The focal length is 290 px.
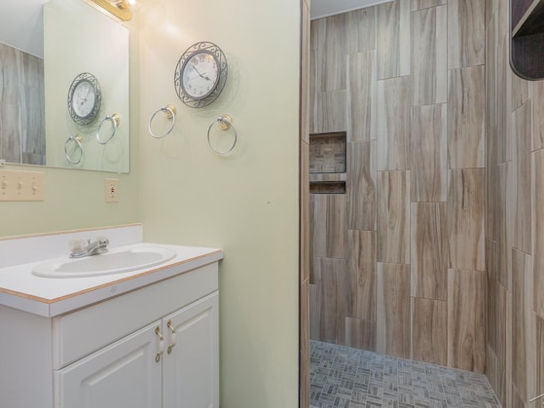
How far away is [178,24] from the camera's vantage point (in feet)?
4.89

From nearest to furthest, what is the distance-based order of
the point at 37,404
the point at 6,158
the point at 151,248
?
the point at 37,404 → the point at 6,158 → the point at 151,248

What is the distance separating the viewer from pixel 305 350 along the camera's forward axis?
136cm

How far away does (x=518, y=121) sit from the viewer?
52.8 inches

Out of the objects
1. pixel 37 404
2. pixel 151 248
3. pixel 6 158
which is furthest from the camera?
pixel 151 248

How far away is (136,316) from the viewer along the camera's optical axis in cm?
96

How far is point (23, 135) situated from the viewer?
1.15m

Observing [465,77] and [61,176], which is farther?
[465,77]

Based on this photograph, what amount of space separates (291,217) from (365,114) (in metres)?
1.31

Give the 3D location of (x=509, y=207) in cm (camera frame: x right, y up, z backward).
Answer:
(123, -2, -147)

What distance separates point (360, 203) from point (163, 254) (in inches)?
59.1

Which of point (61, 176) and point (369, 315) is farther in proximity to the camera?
point (369, 315)

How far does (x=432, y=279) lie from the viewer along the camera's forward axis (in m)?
1.99

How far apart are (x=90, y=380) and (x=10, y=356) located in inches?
9.7

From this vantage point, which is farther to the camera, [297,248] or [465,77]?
[465,77]

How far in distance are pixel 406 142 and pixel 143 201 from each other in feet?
5.89

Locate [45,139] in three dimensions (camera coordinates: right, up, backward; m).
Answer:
(-0.96, 0.27, -1.22)

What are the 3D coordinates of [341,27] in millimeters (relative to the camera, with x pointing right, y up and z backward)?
(546, 1390, -2255)

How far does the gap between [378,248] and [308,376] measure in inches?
43.0

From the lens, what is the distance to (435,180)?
1.98m

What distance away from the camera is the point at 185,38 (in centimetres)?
147

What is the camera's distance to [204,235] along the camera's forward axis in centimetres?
146

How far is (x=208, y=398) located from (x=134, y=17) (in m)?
2.00
